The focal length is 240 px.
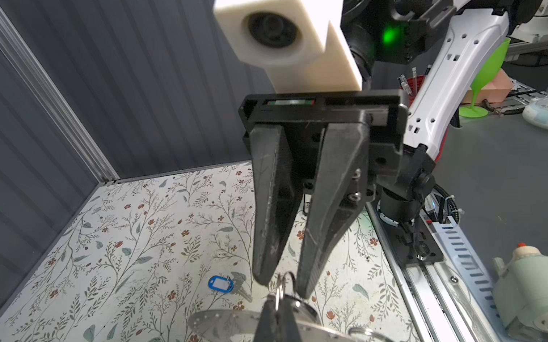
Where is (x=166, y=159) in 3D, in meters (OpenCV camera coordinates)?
(-0.332, -0.032, 0.757)

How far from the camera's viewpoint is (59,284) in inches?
18.82

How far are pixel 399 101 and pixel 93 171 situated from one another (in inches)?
34.47

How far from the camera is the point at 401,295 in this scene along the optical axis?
0.36m

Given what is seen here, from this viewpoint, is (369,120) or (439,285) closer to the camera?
(369,120)

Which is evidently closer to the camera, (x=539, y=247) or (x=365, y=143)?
(x=365, y=143)

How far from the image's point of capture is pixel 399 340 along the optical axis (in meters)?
0.32

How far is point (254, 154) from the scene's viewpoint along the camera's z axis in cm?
13.9

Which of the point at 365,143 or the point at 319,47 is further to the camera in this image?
the point at 365,143

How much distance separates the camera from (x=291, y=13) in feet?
0.27

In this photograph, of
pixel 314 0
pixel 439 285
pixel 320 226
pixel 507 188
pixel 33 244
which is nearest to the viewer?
pixel 314 0

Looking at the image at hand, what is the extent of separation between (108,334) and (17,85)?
569mm

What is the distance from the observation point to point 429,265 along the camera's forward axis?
38.3 cm

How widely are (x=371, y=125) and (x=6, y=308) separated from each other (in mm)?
705

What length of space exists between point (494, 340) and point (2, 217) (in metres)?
0.87

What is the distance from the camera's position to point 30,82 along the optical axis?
1.935ft

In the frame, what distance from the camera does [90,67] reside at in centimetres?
59.8

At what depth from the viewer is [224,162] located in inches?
30.25

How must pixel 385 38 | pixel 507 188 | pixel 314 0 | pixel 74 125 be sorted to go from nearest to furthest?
pixel 314 0 < pixel 385 38 < pixel 507 188 < pixel 74 125

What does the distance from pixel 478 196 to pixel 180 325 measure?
1.879 feet

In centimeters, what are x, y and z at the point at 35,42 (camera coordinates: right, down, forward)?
(-54.8, -27.7, 56.5)

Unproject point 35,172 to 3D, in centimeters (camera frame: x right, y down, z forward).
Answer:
(-56.8, 0.4, 58.2)

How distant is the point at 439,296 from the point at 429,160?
0.18 m
